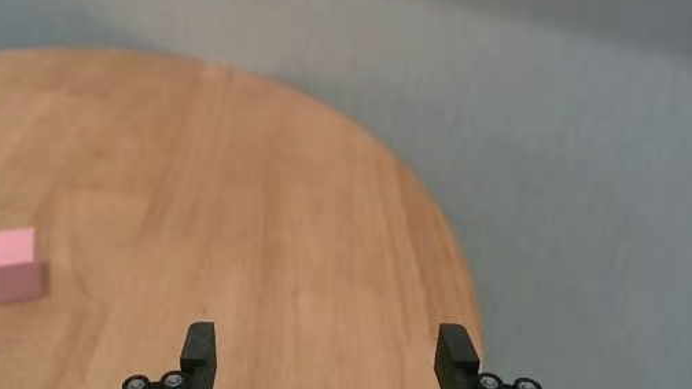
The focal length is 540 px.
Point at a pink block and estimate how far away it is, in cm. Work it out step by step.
Pixel: (8, 268)
Opposite edges: (4, 231), (12, 300)
Apparent span = √((12 − 4)² + (300 − 231)²) = 69 px
Real span ≈ 4.1 cm
Depth = focal length × real span ÷ apparent span = 540 × 4.1 ÷ 69 = 32.1 cm
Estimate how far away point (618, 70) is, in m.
0.483
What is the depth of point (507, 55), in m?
0.504
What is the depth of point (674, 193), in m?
0.533
